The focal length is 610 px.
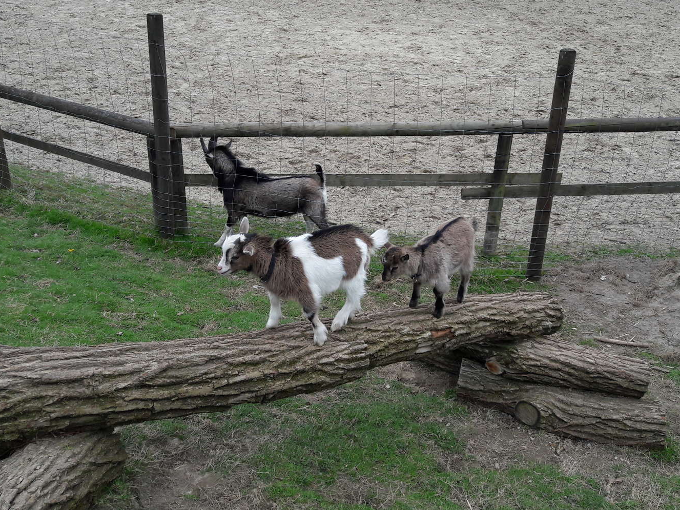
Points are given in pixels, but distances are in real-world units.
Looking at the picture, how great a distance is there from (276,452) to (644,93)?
11902mm

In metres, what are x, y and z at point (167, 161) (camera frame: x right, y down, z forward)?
(-2.17, -1.17, 7.69)

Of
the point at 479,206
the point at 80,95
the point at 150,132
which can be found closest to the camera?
the point at 150,132

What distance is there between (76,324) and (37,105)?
3854mm

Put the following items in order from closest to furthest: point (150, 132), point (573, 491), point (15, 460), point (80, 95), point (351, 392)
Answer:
point (15, 460)
point (573, 491)
point (351, 392)
point (150, 132)
point (80, 95)

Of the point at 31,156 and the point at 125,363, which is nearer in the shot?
the point at 125,363

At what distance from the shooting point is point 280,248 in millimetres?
4923

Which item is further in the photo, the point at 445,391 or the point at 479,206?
the point at 479,206

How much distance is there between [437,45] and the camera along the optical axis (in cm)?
1504

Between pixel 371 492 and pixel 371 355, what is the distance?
1.06 m

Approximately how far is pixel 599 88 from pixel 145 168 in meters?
9.65

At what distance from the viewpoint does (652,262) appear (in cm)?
787

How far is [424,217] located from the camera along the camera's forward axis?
8.89 m

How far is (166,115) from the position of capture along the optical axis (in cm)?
753

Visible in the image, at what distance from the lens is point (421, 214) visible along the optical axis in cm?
896

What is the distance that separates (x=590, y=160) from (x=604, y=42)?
21.9 ft

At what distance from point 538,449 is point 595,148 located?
24.6 ft

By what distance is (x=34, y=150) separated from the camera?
10.5m

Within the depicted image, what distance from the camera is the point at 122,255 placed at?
7599mm

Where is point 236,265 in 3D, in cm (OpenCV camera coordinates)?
(-82, 9, 484)

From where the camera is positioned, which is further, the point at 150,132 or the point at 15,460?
the point at 150,132

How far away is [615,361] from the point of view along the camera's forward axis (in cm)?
549

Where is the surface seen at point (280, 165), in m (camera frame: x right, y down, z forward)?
(-0.99, -1.47, 10.10)
